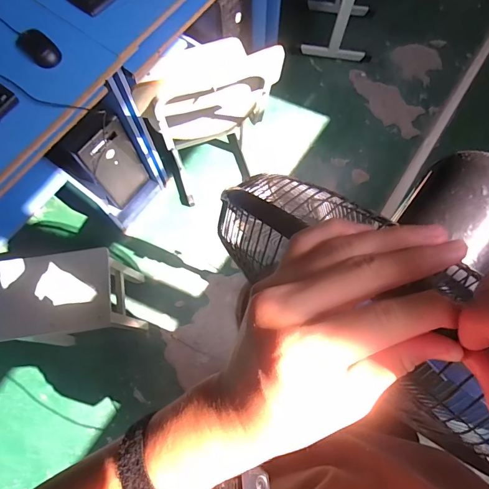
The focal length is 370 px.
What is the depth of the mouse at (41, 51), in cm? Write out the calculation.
Edge pixels: (21, 32), (57, 65)
Real span ≈ 11.4 cm
Apparent span = √((57 − 21)² + (65 − 32)²) = 49 px
Depth = focal length × real span ÷ apparent span = 370 × 11.4 ÷ 49 = 86.1 cm
